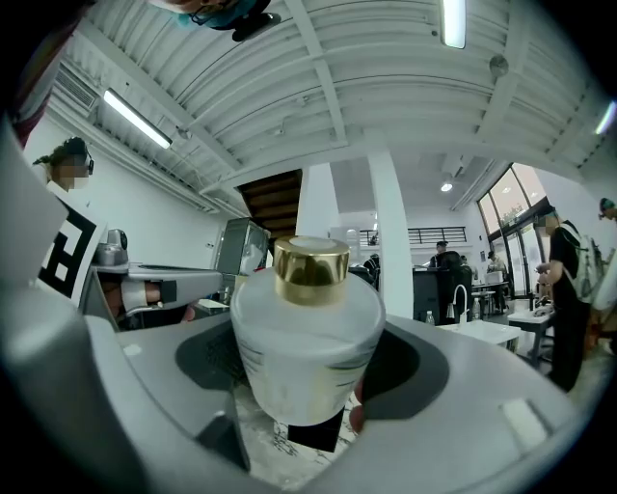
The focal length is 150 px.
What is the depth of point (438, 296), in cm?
111.7
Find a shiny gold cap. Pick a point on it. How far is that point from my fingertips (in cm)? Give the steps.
Where the fingertips would meet: pixel (299, 312), depth: about 10.7 cm
Shiny gold cap: pixel (309, 264), depth: about 5.3 cm
Forward = object depth - fingertip depth = 5.3 - 10.7 = -5.4 cm
Right of the fingertips: about 0.8 cm
Down from the fingertips: about -4.5 cm
Straight-line distance = sqrt(forward^2 + right^2 + down^2) = sqrt((-5.4)^2 + 0.8^2 + (-4.5)^2) = 7.1 cm
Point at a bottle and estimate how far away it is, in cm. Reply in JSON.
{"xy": [307, 323], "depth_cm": 5.2}
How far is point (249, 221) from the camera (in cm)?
200.8
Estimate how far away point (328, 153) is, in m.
1.590
